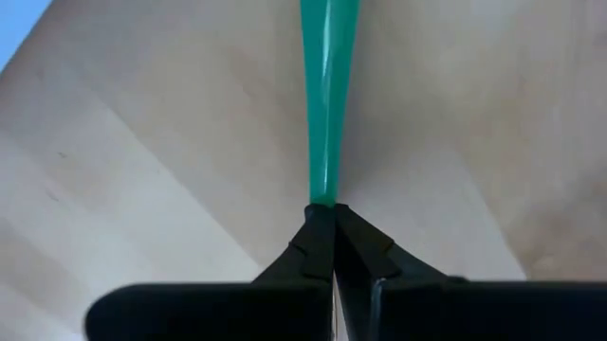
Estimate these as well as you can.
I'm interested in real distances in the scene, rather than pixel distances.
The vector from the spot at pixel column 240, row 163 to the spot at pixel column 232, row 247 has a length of 4.2 centimeters.
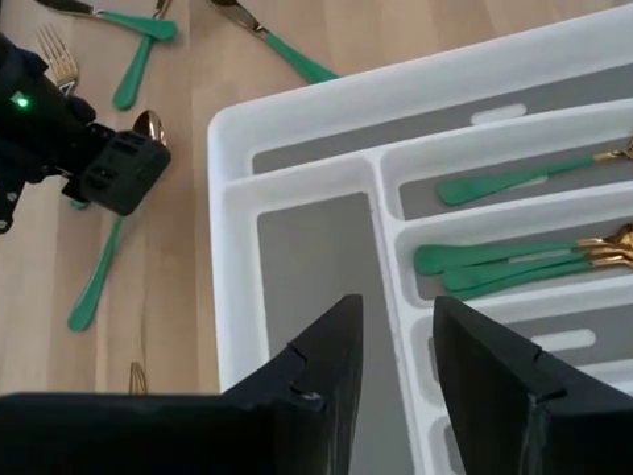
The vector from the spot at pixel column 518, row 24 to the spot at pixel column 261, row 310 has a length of 31.7 centimeters.
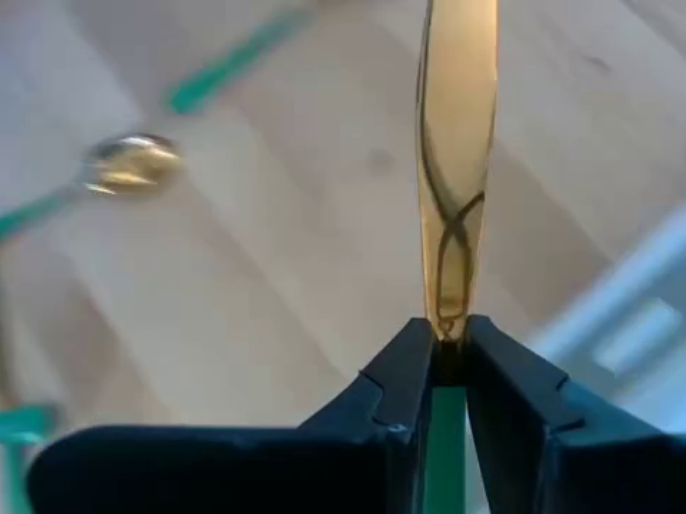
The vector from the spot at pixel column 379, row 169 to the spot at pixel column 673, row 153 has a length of 14.5 centimeters.
